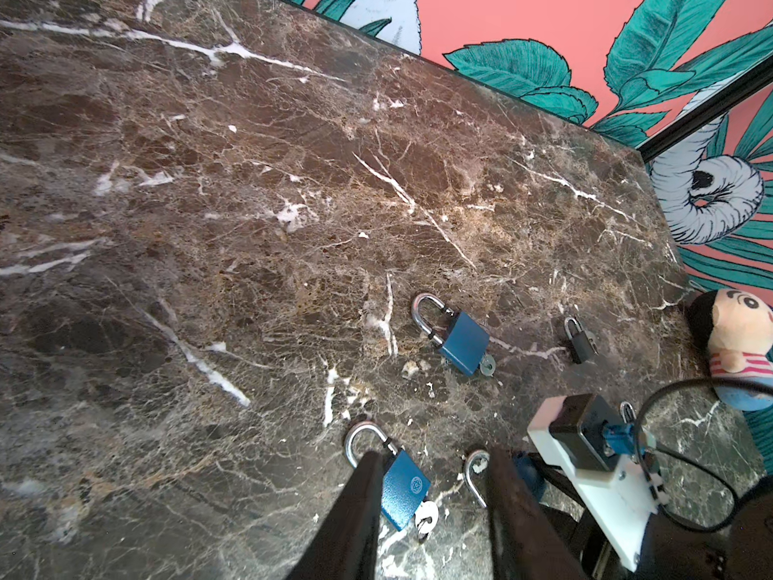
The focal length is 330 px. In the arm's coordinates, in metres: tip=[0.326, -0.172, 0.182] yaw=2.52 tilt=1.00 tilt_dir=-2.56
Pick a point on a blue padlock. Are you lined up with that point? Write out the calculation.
Blue padlock: pixel (404, 494)
Going straight down, the gripper lands at: (307, 455)
Error right in the image ≈ 0.068 m
Error up in the image ≈ -0.025 m
Image right, in the arm's axes = (cos(yaw), sin(yaw)) = (cos(2.52), sin(2.52)) = (-0.813, 0.582)
Image up, in the arm's axes = (-sin(yaw), cos(yaw)) = (-0.582, -0.813)
Move = error right × image right + error up × image up = 0.068 × (-0.813, 0.582) + (-0.025) × (-0.582, -0.813) = (-0.041, 0.060) m
New position = tip + move = (0.326, -0.172) + (-0.041, 0.060) = (0.285, -0.112) m
Length of the move = √((-0.041)² + 0.060²) = 0.073 m
Lined up (within 0.02 m)? 0.073 ≥ 0.02, so no
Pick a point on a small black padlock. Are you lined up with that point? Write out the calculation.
Small black padlock: pixel (582, 341)
Going straight down, the gripper lands at: (307, 455)
Error right in the image ≈ 0.300 m
Error up in the image ≈ 0.109 m
Image right, in the arm's axes = (cos(yaw), sin(yaw)) = (cos(2.52), sin(2.52)) = (-0.813, 0.582)
Image up, in the arm's axes = (-sin(yaw), cos(yaw)) = (-0.582, -0.813)
Move = error right × image right + error up × image up = 0.300 × (-0.813, 0.582) + 0.109 × (-0.582, -0.813) = (-0.307, 0.086) m
New position = tip + move = (0.326, -0.172) + (-0.307, 0.086) = (0.019, -0.086) m
Length of the move = √((-0.307)² + 0.086²) = 0.319 m
Lined up (within 0.02 m)? 0.319 ≥ 0.02, so no
